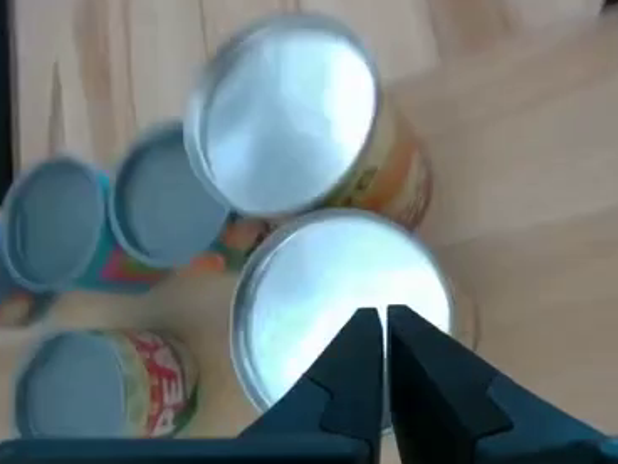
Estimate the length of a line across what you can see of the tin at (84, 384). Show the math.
Actual span ≈ 8.1 cm
Endpoints: (15, 384), (197, 384)
Span in the image = 197 − 15 = 182 px
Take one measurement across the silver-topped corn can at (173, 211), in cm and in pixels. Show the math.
Actual span ≈ 6.8 cm
Endpoints: (126, 156), (223, 270)
Span in the image = √((223 − 126)² + (270 − 156)²) = 150 px
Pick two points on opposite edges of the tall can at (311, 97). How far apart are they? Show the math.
Actual span ≈ 6.4 cm
Endpoints: (305, 211), (317, 16)
Span in the image = √((317 − 305)² + (211 − 16)²) = 195 px
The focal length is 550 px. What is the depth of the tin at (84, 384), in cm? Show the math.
Distance from the camera = focal length × actual span ÷ span in the image = 550 × 8.1 ÷ 182 = 24.5 cm
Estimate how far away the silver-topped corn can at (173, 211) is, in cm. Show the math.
Distance from the camera = focal length × actual span ÷ span in the image = 550 × 6.8 ÷ 150 = 24.9 cm
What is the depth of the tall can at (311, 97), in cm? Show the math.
Distance from the camera = focal length × actual span ÷ span in the image = 550 × 6.4 ÷ 195 = 18.1 cm
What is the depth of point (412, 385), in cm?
8.1
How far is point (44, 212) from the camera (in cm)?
26.3
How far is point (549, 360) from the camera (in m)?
0.226
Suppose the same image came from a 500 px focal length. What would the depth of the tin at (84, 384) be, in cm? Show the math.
Distance from the camera = focal length × actual span ÷ span in the image = 500 × 8.1 ÷ 182 = 22.3 cm
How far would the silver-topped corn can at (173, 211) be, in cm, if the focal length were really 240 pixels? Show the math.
Distance from the camera = focal length × actual span ÷ span in the image = 240 × 6.8 ÷ 150 = 10.9 cm
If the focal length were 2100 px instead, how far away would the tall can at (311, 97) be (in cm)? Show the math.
Distance from the camera = focal length × actual span ÷ span in the image = 2100 × 6.4 ÷ 195 = 68.9 cm
